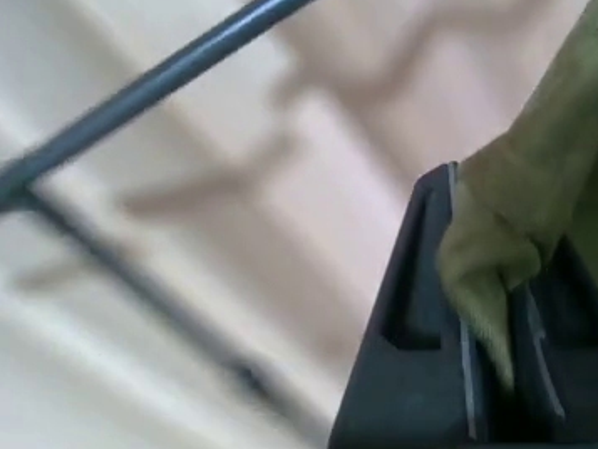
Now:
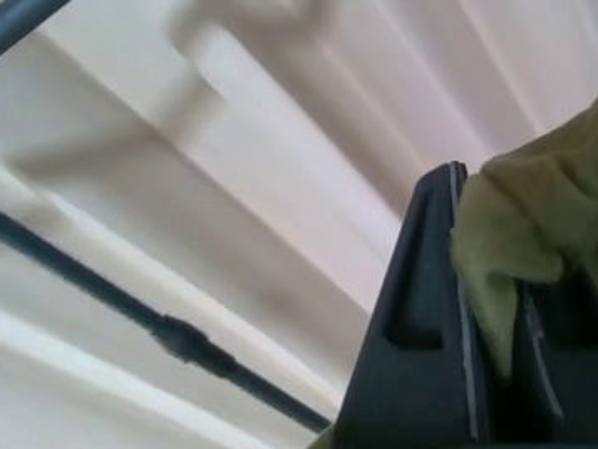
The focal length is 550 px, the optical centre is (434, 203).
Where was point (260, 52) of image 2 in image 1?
[348, 113]
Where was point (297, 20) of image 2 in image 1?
[382, 84]
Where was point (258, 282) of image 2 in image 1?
[318, 323]
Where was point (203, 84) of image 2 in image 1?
[290, 137]
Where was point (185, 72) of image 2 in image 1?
[273, 124]
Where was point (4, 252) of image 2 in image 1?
[97, 281]
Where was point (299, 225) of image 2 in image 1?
[361, 271]
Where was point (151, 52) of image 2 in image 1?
[248, 107]
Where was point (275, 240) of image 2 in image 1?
[337, 283]
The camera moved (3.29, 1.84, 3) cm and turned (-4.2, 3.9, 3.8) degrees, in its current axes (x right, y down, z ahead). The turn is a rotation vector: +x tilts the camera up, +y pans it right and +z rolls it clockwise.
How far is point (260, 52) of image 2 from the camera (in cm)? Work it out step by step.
Same point in image 1: (348, 113)
Lens distortion: small
Corrected for the turn = (348, 113) rotated by (4.2, -3.9, -3.8) degrees = (300, 77)
Shift in x = 300 - 260 = 40 px
Pixels from centre = 300 - 434 = -134 px
Depth = (focal length · move right - pixels from centre · move ahead) / shift = (550 · 3.29 - (-134) · 3) / 40 = (1809.5 - (-402)) / 40 = 2211.5 / 40 = 55.3 cm
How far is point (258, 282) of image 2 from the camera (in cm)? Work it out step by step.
Same point in image 1: (318, 323)
Lens distortion: small
Corrected for the turn = (318, 323) rotated by (4.2, -3.9, -3.8) degrees = (287, 292)
Shift in x = 287 - 258 = 29 px
Pixels from centre = 287 - 434 = -147 px
Depth = (focal length · move right - pixels from centre · move ahead) / shift = (550 · 3.29 - (-147) · 3) / 29 = (1809.5 - (-441)) / 29 = 2250.5 / 29 = 77.6 cm
